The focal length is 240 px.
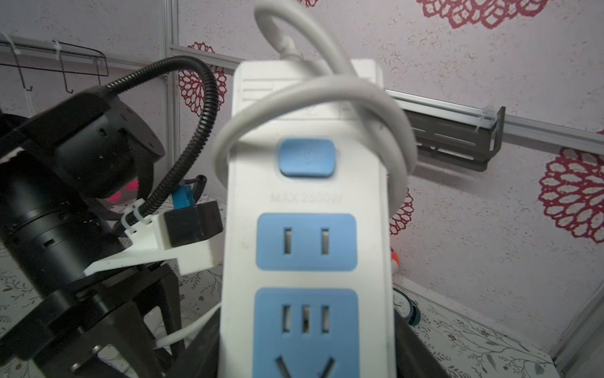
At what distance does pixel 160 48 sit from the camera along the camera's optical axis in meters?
0.75

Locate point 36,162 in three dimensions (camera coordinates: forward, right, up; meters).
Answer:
(0.183, -0.201, 0.018)

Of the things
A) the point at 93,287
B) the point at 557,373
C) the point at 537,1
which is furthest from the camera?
the point at 557,373

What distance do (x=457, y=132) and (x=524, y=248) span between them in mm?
291

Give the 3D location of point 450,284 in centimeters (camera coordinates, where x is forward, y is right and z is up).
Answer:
(59.7, 38.1, -22.9)

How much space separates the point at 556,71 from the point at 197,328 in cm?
64.7

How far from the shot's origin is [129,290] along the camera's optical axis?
0.587 ft

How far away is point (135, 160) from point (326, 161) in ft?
0.60

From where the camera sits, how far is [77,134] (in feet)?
0.59

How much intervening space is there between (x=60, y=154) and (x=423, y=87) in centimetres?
58.1

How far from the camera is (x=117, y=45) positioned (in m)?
0.65

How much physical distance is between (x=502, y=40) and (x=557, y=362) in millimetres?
649

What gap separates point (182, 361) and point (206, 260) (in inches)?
4.31

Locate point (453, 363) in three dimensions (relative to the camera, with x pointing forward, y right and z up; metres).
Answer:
(0.449, 0.292, -0.313)

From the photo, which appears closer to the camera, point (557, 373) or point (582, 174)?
point (582, 174)

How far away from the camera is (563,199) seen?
0.46 meters

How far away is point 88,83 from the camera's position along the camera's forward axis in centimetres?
60.7

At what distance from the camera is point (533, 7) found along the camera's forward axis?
398 mm

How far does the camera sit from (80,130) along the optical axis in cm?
18.1

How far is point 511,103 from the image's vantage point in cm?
44.8

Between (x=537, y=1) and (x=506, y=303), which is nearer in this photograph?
(x=537, y=1)

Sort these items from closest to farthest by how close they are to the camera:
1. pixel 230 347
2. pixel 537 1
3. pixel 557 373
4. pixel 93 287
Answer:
pixel 230 347 < pixel 93 287 < pixel 537 1 < pixel 557 373

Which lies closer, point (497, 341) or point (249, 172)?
point (249, 172)
